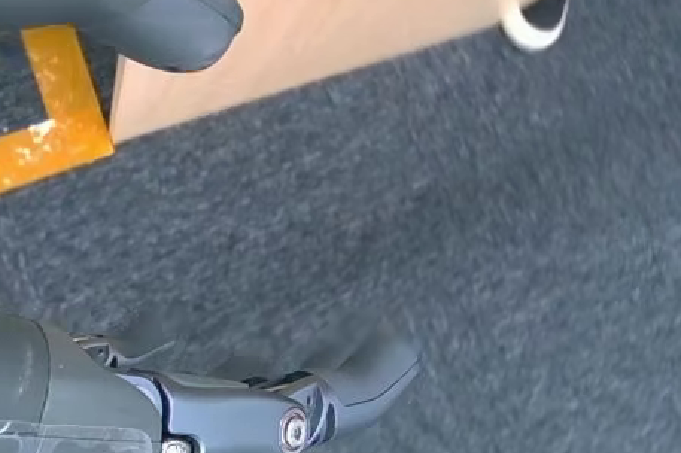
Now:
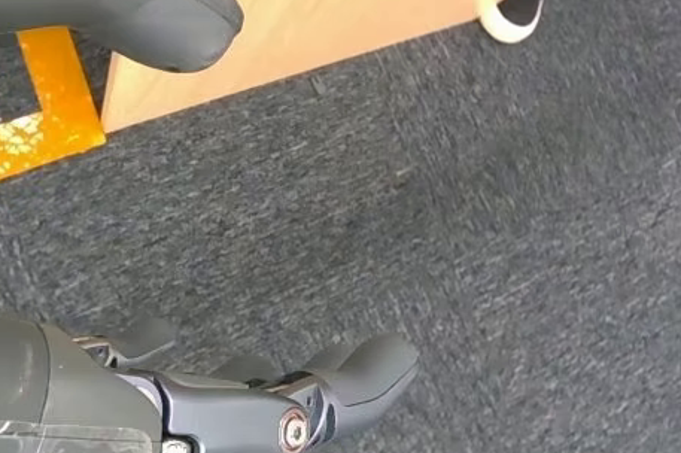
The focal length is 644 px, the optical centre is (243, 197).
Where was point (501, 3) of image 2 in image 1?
[524, 8]
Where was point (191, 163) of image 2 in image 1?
[201, 174]
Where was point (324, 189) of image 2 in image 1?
[337, 202]
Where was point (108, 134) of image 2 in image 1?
[116, 145]
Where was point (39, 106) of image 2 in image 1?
[46, 116]
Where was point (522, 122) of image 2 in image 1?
[544, 132]
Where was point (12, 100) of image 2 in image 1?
[19, 110]
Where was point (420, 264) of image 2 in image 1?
[437, 279]
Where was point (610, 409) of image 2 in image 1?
[633, 431]
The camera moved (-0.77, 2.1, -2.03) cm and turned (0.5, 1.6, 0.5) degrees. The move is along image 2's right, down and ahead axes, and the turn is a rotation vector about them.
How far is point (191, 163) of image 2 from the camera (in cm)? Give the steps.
In image 1: (201, 174)
Lens distortion: small
Corrected for the turn = (201, 174) rotated by (-0.5, -1.6, -0.5) degrees = (183, 180)
Parallax in y = 180 - 163 = 17 px
Pixels from centre = 180 - 197 = -17 px
Depth = (focal length * move down - pixels from centre * move ahead) / parallax = (644 * 2.1 - (-17) * (-2.03)) / 17 = (1352.4 - 34.51) / 17 = 1317.89 / 17 = 77.5 cm
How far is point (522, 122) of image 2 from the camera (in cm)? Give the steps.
In image 1: (544, 132)
Lens distortion: small
Corrected for the turn = (544, 132) rotated by (-0.5, -1.6, -0.5) degrees = (522, 136)
Parallax in y = 136 - 122 = 14 px
Pixels from centre = 136 - 197 = -61 px
Depth = (focal length * move down - pixels from centre * move ahead) / parallax = (644 * 2.1 - (-61) * (-2.03)) / 14 = (1352.4 - 123.83) / 14 = 1228.57 / 14 = 87.8 cm
